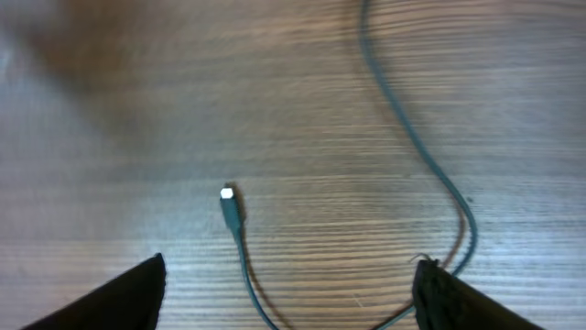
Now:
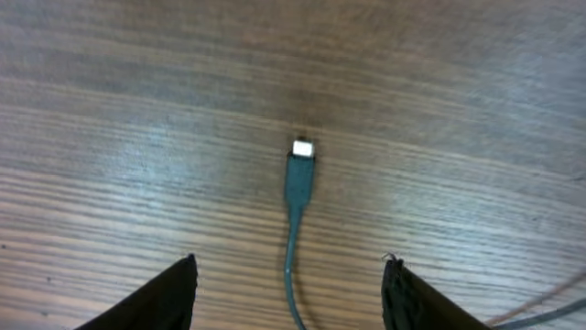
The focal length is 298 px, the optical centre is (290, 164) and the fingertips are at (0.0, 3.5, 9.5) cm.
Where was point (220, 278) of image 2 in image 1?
[206, 296]
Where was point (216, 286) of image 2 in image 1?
[206, 303]
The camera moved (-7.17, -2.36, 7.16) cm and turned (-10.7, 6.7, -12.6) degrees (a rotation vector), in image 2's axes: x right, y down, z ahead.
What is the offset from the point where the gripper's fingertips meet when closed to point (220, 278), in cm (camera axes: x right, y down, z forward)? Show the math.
In image 1: (206, 296)
Lens distortion: small
With the camera's turn undone = (206, 296) rotated by (10.7, -6.7, 12.6) degrees = (152, 214)
Disparity in x = 152 − 220 = -68 px
Pixels from centre = 152 − 290 = -138 px
Depth = (focal length × move right − pixels from centre × move ahead) ÷ disparity = (298 × (-7.17) − (-138) × 7.16) ÷ (-68) = (-2136.66 − (-988.08)) ÷ (-68) = -1148.58 ÷ (-68) = 16.9 cm
Right of the camera = (x − centre x) × depth ÷ focal length = (220 − 290) × 16.9 ÷ 298 = -4.0 cm
Down from the camera = (y − centre y) × depth ÷ focal length = (278 − 164) × 16.9 ÷ 298 = 6.5 cm
From the fingertips = (right, down, depth) − fingertips = (-4.0, 6.5, 16.9) − (0.0, 3.5, 9.5) = (-4.0, 3.0, 7.4) cm
Between the fingers? no
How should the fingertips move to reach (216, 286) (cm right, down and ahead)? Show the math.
In image 1: (206, 303)
Lens distortion: small
With the camera's turn undone = (206, 303) rotated by (10.7, -6.7, 12.6) degrees = (151, 220)
Disparity in y = 220 − 286 = -66 px
Pixels from centre = 220 − 164 = 56 px
Depth = (focal length × move down − pixels from centre × move ahead) ÷ disparity = (298 × (-2.36) − 56 × 7.16) ÷ (-66) = (-703.28 − 400.96) ÷ (-66) = -1104.24 ÷ (-66) = 16.7 cm
Right of the camera = (x − centre x) × depth ÷ focal length = (216 − 290) × 16.7 ÷ 298 = -4.1 cm
Down from the camera = (y − centre y) × depth ÷ focal length = (286 − 164) × 16.7 ÷ 298 = 6.8 cm
From the fingertips = (right, down, depth) − fingertips = (-4.1, 6.8, 16.7) − (0.0, 3.5, 9.5) = (-4.1, 3.3, 7.2) cm
Between the fingers? no
